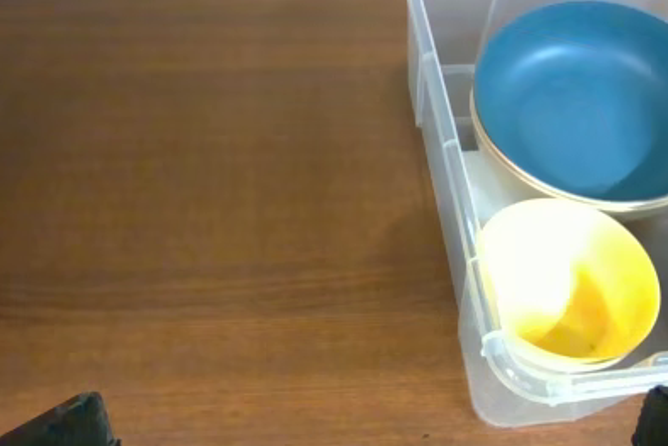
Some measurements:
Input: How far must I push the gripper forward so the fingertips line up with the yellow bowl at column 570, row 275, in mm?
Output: That'd be 279 mm.
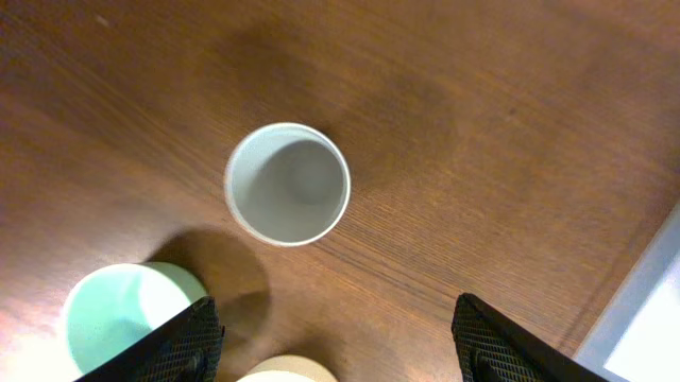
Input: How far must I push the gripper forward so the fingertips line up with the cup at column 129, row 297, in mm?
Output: That'd be 177 mm.
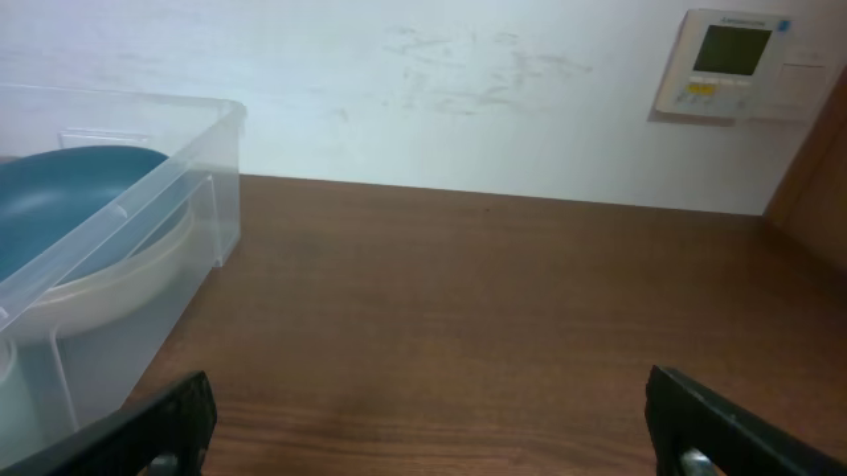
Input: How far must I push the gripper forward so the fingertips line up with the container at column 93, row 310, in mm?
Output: That'd be 123 mm.
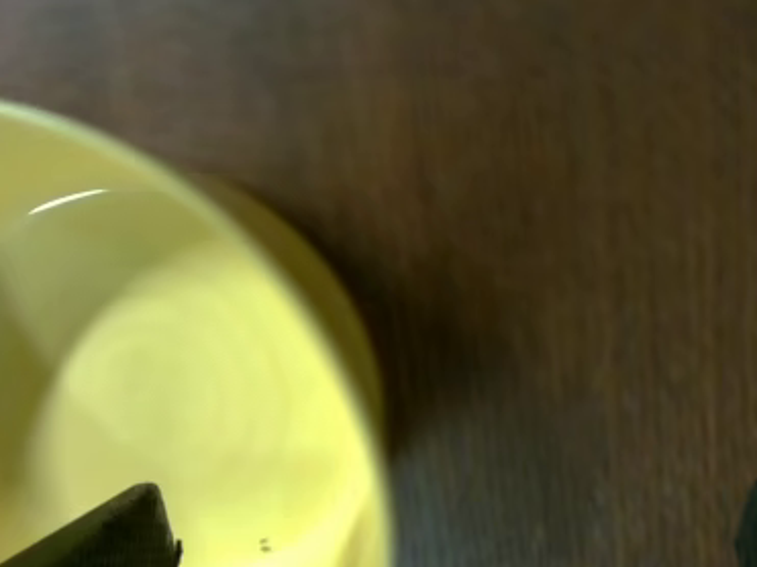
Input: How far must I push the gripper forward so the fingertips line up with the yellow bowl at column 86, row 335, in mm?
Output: That'd be 50 mm.
